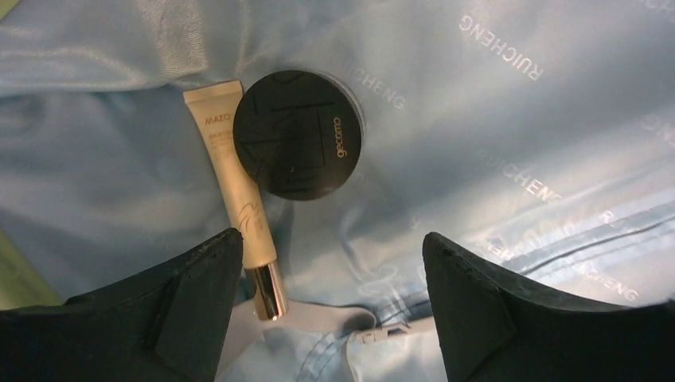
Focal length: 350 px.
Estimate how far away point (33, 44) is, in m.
0.097
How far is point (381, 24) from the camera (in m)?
0.157
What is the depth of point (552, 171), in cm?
16.0
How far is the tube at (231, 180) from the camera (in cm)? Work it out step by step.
True size ≈ 12.5 cm
Opposite edges: (211, 86), (263, 320)
Apparent size = √((263 − 211)² + (320 − 86)²) = 240 px
Depth = focal length × true size / apparent size = 350 × 12.5 / 240 = 18.2 cm
